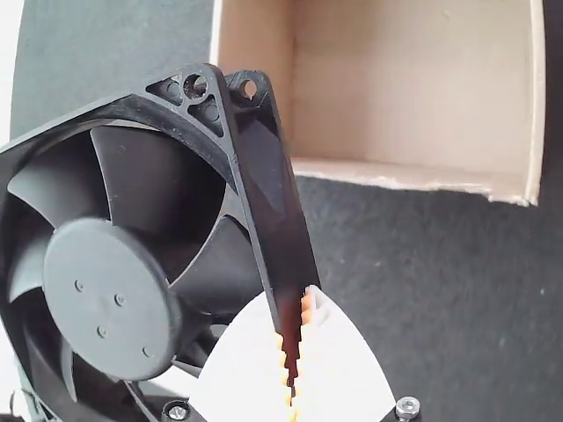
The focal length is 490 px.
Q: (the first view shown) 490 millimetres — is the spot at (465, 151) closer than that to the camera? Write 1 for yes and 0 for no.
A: 1
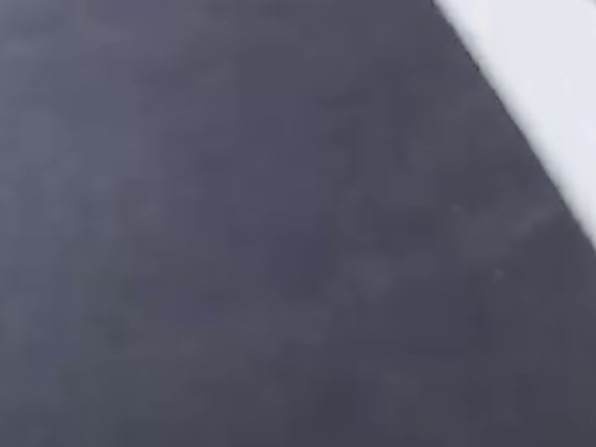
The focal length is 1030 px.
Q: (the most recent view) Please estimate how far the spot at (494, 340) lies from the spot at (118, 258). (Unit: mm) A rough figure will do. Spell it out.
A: two hundred thirty-two millimetres
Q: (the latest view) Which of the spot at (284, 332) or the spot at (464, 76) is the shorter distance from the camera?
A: the spot at (284, 332)
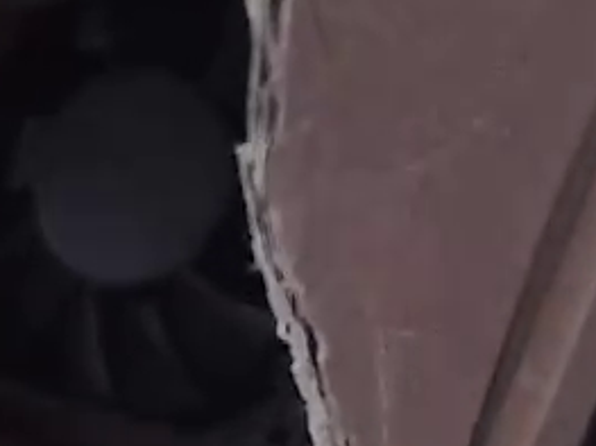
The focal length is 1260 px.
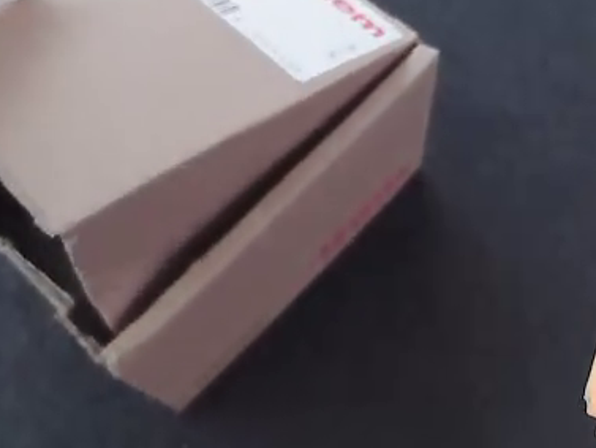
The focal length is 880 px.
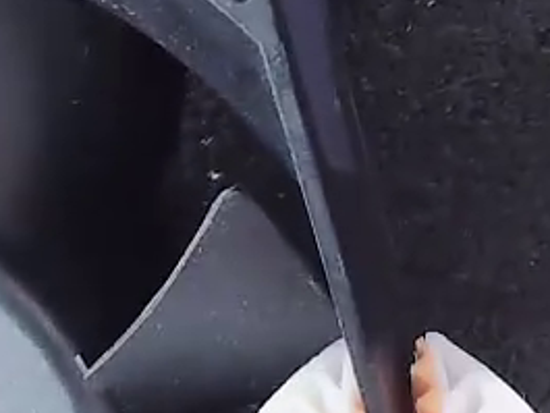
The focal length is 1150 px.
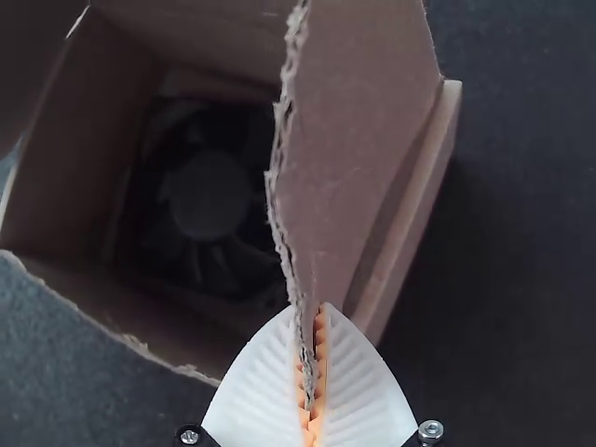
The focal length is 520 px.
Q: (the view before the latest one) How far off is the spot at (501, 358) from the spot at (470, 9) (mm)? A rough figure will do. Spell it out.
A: thirty-nine millimetres
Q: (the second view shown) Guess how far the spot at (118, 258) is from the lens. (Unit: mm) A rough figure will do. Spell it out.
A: six hundred twelve millimetres
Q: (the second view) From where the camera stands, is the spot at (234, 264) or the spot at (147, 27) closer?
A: the spot at (234, 264)
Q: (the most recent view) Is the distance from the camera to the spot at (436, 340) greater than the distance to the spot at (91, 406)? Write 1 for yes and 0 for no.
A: 0
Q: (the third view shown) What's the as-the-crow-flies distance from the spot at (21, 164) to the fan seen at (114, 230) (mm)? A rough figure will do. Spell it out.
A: twenty-nine millimetres
